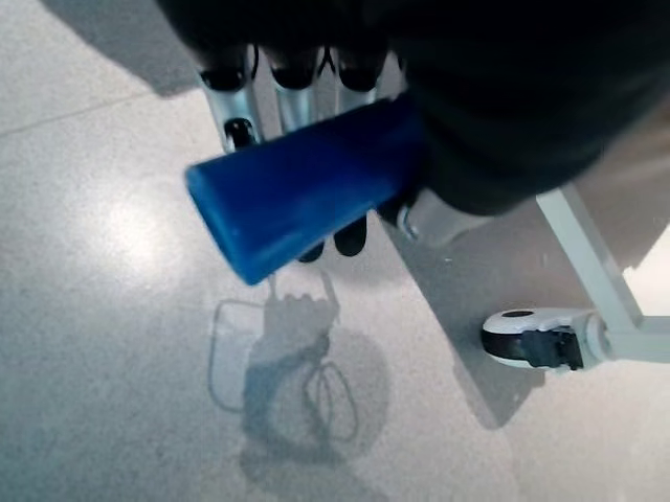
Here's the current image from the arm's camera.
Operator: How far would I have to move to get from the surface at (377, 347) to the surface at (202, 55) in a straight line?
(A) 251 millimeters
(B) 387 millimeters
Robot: (B) 387 millimeters
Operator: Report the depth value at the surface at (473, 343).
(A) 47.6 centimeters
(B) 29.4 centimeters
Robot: (A) 47.6 centimeters
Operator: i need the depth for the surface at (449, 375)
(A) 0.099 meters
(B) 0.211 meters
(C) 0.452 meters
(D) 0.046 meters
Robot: (C) 0.452 meters
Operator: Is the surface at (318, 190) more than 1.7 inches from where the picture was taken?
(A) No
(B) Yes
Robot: (B) Yes
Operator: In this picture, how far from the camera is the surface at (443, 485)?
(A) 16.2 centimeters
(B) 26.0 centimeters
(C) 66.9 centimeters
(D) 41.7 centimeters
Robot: (D) 41.7 centimeters
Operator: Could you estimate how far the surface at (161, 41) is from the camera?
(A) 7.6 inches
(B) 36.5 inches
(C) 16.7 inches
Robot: (C) 16.7 inches
